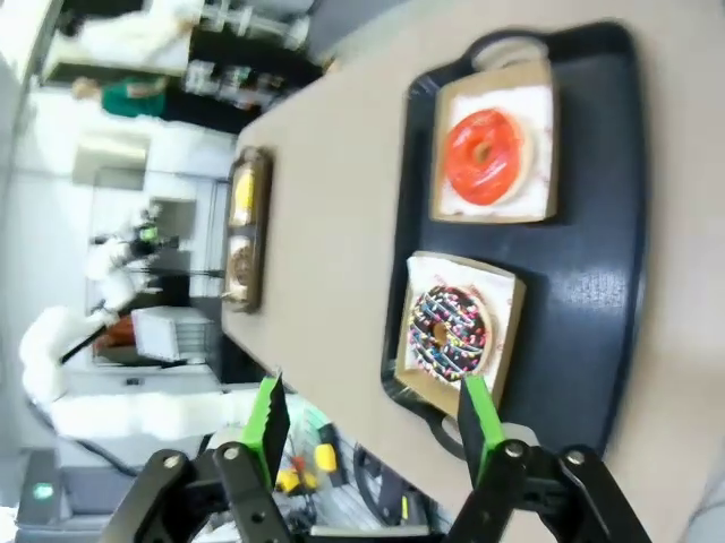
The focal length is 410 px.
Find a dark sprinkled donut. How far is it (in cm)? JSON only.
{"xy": [449, 322], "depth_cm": 37.4}
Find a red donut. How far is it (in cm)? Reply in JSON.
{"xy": [482, 163], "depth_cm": 35.3}
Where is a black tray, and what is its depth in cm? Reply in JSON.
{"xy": [578, 260], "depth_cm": 30.8}
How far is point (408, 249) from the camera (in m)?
0.471
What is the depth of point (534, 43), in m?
0.328
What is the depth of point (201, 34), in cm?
187.5
